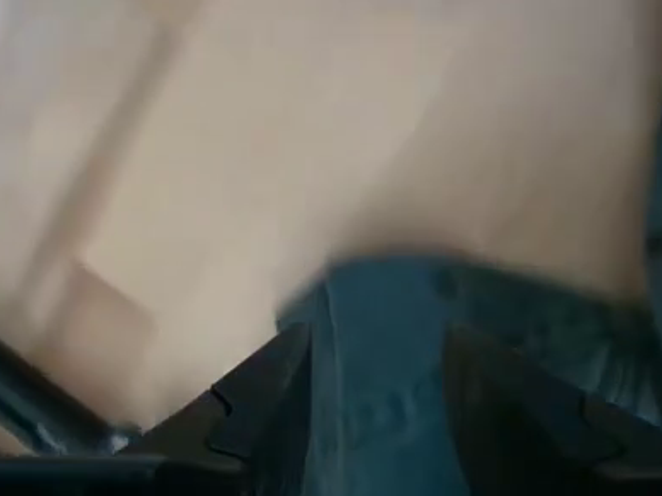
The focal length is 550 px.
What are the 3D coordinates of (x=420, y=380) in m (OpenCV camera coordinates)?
(0.032, 0.049, 0.203)

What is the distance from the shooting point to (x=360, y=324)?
0.208 metres

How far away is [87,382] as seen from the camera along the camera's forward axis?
0.825 feet

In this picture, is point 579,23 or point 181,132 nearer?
point 579,23

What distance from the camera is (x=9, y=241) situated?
0.249 m

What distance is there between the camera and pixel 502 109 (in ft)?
0.664

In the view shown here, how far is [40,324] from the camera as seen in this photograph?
0.252m

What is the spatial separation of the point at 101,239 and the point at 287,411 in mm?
186

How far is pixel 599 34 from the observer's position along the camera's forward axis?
19.3 centimetres

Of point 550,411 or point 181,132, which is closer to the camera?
point 550,411

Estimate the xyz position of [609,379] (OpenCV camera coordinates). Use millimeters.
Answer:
(94, 44, 189)

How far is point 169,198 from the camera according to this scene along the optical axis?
23.1 centimetres

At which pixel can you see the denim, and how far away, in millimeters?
(383,384), 204 millimeters

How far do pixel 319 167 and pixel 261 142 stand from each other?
0.026m

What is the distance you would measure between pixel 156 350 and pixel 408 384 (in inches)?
4.47

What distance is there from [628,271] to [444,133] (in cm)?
8.3

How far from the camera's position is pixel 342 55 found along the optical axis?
0.690ft
